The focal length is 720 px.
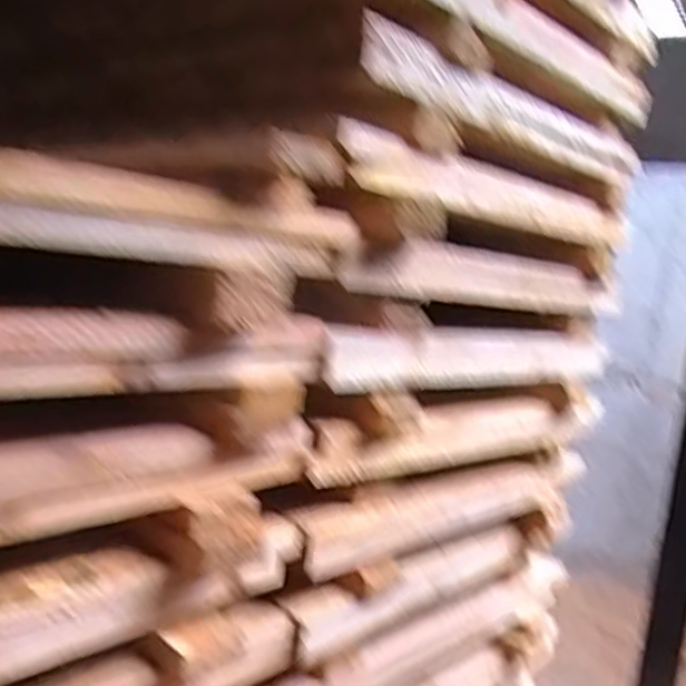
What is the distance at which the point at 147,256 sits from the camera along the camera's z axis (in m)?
0.399

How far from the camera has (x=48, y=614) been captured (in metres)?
0.391

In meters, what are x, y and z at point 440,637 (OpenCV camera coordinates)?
(0.100, 0.302, 0.740)

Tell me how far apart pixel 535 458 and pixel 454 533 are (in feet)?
0.501

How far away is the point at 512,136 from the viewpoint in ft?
2.186

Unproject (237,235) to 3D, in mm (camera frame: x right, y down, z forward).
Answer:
(-64, -66, 438)

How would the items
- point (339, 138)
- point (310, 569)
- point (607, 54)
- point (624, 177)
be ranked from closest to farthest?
point (339, 138) → point (310, 569) → point (607, 54) → point (624, 177)

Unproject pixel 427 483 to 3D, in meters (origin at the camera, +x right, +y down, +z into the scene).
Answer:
(0.079, 0.133, 0.680)

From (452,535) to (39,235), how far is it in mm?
509

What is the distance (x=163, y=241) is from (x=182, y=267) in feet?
0.079

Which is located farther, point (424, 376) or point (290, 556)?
point (424, 376)

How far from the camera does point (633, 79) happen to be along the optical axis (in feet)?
2.665

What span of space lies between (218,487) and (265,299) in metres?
0.130

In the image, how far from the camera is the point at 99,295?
1.321ft

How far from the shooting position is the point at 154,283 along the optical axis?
412mm

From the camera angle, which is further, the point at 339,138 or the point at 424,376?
the point at 424,376

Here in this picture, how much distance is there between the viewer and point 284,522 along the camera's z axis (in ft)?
1.774

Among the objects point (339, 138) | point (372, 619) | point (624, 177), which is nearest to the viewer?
point (339, 138)

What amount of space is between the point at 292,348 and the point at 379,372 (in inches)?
3.32

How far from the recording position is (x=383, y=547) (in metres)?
0.621

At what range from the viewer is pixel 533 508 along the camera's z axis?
0.818 metres

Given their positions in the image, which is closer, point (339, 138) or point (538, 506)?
point (339, 138)

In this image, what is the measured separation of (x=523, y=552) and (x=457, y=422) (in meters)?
0.286
